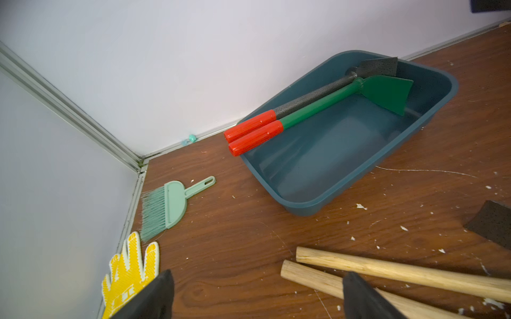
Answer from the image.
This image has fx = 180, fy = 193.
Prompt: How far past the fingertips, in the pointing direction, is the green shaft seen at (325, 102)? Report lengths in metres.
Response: Approx. 0.338 m

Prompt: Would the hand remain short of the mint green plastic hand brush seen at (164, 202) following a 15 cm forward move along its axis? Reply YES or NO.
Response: YES

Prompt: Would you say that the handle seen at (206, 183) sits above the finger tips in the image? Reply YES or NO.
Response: YES

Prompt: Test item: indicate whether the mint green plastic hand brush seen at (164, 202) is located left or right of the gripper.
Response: Left

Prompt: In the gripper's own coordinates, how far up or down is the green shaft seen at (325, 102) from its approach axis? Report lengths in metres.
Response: 0.042 m up

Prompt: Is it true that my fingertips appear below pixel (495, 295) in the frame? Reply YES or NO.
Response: NO

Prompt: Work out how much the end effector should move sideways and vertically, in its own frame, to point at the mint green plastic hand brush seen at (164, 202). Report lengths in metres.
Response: 0.215 m to the left, 0.158 m down

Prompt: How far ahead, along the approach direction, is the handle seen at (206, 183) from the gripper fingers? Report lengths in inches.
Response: Approx. 12.0 in

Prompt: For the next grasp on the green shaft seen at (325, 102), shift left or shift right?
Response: Right

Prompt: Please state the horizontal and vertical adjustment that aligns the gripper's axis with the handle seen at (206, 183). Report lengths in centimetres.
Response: 11.5 cm to the left, 12.3 cm down

